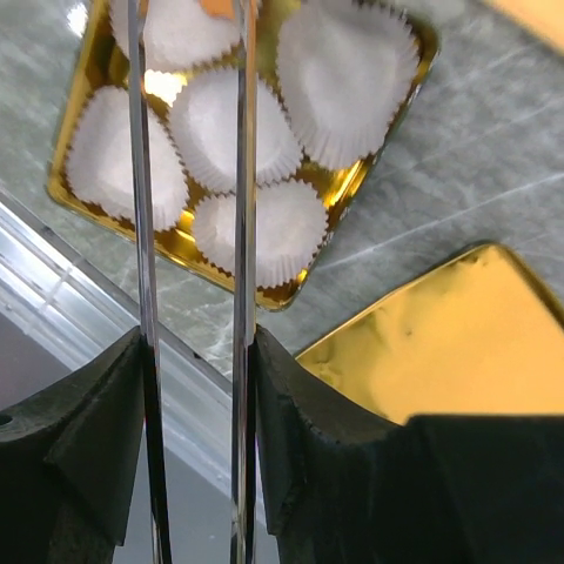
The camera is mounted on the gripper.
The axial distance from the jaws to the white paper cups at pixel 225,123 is 17.0 centimetres.
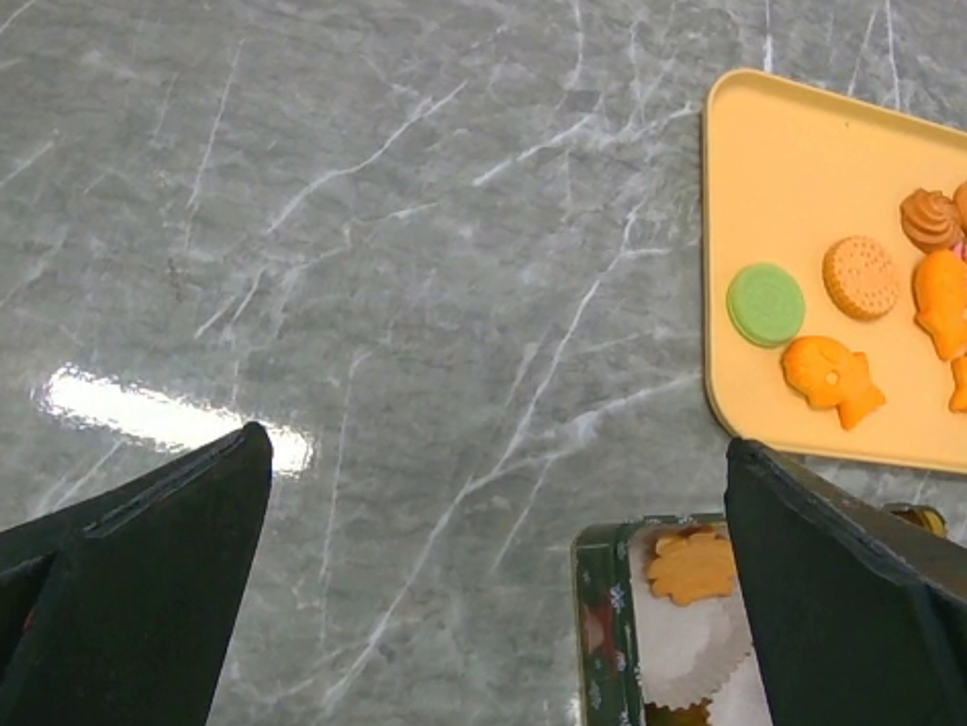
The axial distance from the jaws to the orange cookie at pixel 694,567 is 7.5 centimetres.
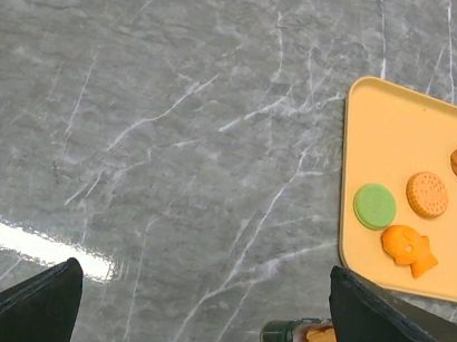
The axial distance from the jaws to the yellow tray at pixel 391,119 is 30.3 centimetres.
